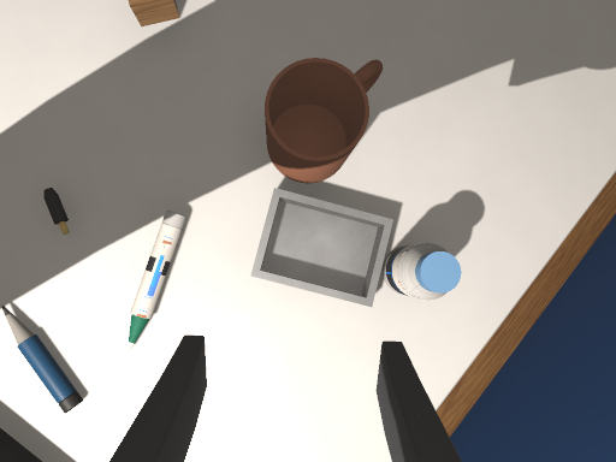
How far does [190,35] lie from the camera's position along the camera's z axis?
43.9 centimetres

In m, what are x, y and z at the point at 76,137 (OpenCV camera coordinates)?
(-0.204, -0.082, 0.426)

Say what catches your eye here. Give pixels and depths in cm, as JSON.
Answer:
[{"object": "plug", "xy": [55, 209], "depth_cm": 40.9}, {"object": "tray", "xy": [323, 247], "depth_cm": 43.1}, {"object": "bottle", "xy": [421, 271], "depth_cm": 34.6}, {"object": "marker", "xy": [155, 273], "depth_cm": 40.5}, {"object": "mug", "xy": [317, 116], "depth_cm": 43.8}]

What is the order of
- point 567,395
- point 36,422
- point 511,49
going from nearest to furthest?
point 36,422 < point 511,49 < point 567,395

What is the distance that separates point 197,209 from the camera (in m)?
0.429

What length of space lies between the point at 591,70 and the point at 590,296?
653mm

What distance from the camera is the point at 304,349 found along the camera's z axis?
16.82 inches

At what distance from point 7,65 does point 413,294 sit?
0.400 meters

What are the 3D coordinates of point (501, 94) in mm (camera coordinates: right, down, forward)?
(182, -129, 456)

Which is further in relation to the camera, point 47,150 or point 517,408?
point 517,408

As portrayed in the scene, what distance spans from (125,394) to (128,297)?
0.082 meters

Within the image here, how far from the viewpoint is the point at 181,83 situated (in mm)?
435

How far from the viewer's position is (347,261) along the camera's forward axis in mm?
432

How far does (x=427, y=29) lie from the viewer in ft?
1.493

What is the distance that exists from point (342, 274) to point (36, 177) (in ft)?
0.921

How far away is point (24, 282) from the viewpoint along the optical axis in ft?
1.360

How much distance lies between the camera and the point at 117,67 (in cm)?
43.2

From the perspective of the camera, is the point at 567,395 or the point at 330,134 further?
the point at 567,395
